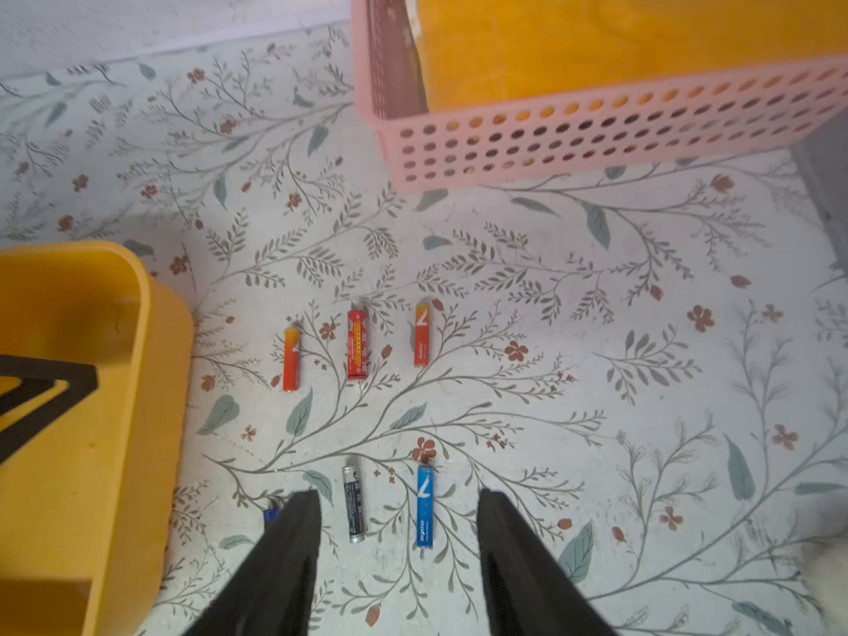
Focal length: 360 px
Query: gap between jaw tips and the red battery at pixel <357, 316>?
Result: Roughly 17.4 centimeters.
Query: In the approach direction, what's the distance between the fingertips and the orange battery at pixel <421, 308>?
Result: Roughly 17.3 centimeters.
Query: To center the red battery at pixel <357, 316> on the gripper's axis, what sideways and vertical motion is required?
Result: Left 3.1 centimeters, then down 3.1 centimeters.
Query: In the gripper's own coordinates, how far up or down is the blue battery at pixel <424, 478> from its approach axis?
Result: Down 10.7 centimeters.
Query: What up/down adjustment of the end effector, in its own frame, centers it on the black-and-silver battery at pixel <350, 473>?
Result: Down 10.6 centimeters.
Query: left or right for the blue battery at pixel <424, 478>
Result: Right.
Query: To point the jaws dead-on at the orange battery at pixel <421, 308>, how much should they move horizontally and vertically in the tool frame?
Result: Right 1.5 centimeters, then down 2.7 centimeters.
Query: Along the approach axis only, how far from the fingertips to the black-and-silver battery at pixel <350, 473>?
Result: Roughly 10.3 centimeters.
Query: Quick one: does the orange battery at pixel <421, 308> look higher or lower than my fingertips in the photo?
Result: Higher.
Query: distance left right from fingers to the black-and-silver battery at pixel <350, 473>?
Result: Left 3.2 centimeters.
